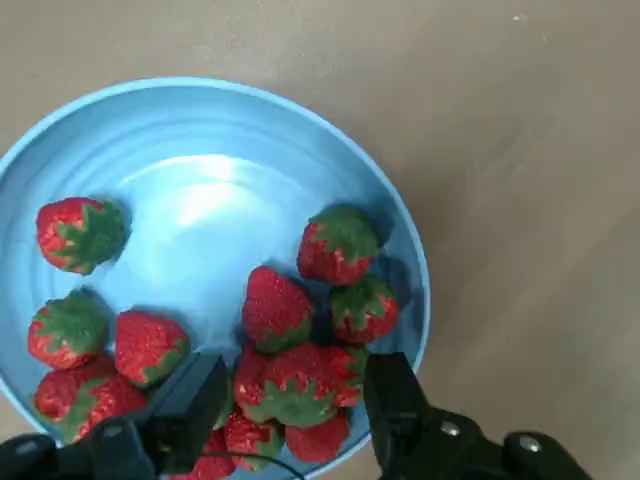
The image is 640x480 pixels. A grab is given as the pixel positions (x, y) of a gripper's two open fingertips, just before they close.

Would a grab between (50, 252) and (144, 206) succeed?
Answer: Yes

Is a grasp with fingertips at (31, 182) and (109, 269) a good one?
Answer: No

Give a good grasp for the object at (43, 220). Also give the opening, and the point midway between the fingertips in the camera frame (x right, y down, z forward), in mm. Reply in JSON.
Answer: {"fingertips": [[63, 273], [122, 176]], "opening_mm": 55, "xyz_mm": [-102, -8, 169]}

